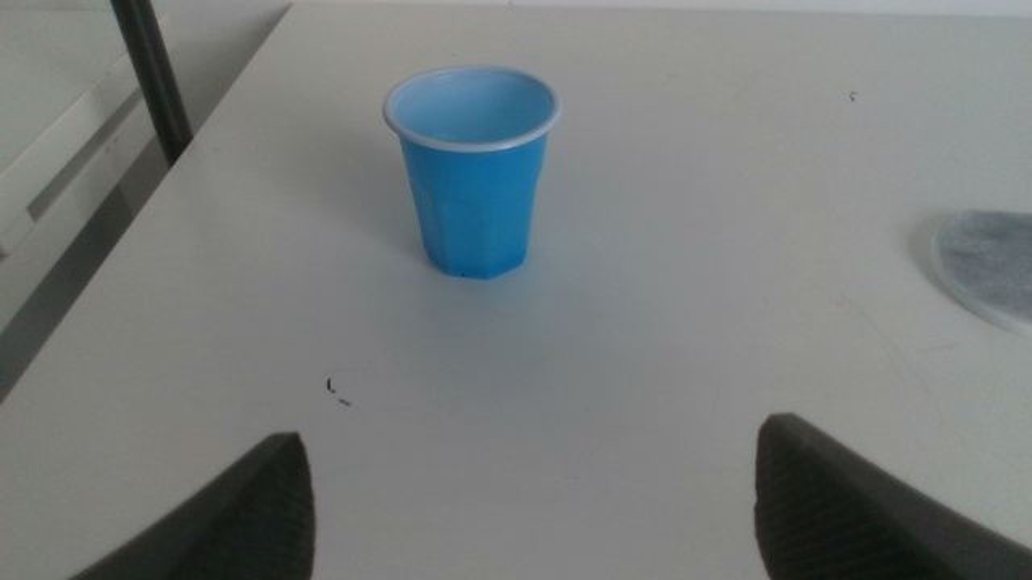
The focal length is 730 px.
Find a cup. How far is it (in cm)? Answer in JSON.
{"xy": [470, 169], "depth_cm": 29.5}
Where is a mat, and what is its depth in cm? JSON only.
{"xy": [986, 265], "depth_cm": 34.4}
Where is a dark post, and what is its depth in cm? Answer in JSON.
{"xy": [153, 73], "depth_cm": 40.7}
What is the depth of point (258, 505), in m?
0.097
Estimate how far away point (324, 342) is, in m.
0.313
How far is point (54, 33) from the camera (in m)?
0.544
